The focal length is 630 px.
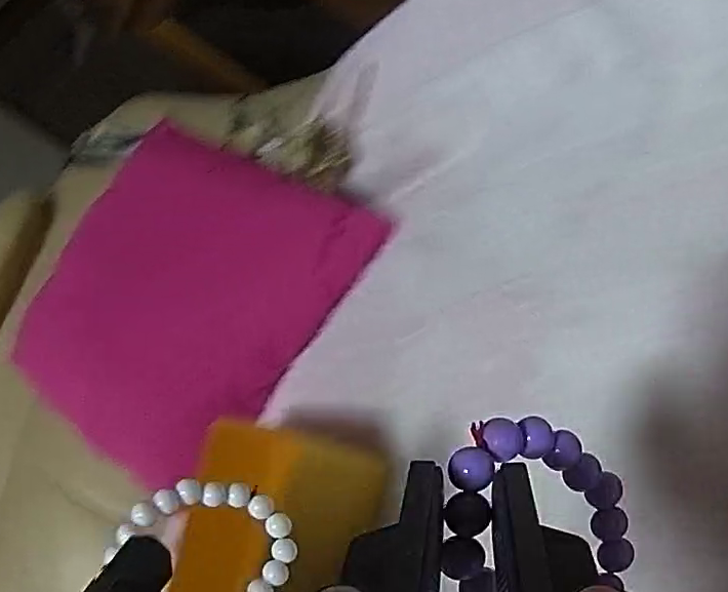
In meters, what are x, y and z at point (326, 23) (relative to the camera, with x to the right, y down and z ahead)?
(-0.072, -0.446, 0.970)

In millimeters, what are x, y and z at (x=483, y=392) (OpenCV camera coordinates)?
(66, 53, 342)

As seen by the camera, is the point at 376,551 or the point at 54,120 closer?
the point at 376,551

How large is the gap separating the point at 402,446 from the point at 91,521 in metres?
0.51

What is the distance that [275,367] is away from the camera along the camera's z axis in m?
0.61

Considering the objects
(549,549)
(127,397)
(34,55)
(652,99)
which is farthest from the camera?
(34,55)

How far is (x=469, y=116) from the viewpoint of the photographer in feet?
1.89

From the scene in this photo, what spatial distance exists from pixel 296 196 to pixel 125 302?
220mm

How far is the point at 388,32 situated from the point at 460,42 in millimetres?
163

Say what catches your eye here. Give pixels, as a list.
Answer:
- purple bracelet (552, 454)

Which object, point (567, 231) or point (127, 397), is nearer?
point (567, 231)

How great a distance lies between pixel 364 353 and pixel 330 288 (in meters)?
0.13

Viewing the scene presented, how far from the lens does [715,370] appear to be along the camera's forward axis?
220 mm

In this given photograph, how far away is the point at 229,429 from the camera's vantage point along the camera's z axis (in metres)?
0.51

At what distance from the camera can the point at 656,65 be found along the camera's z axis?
35.9 centimetres

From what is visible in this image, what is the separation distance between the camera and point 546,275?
35.0 cm

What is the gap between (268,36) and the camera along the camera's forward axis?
1.04 meters

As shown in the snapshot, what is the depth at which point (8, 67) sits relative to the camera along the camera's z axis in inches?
158.58
